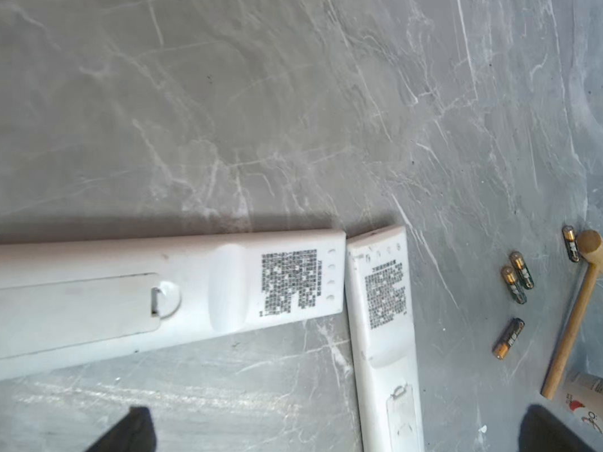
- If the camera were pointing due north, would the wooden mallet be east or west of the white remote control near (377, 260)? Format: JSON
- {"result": "east"}
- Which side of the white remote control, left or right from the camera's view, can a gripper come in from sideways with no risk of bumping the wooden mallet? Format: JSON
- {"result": "left"}
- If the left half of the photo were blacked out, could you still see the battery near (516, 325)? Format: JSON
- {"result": "yes"}
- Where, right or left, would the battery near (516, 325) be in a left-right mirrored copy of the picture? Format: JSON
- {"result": "left"}
